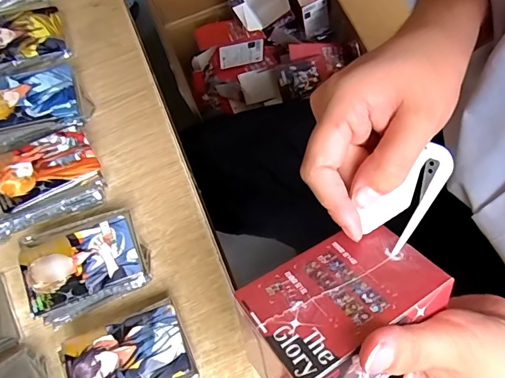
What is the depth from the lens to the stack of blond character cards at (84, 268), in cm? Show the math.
Edge pixels: (24, 287), (144, 250)
Physical size across the line of sight ≈ 10.4 cm
Size in pixels = √((144 - 24)² + (287 - 250)²) = 126 px
Focal length ≈ 420 px
Distance = focal length · physical size / size in pixels = 420 · 10.4 / 126 = 34.7 cm
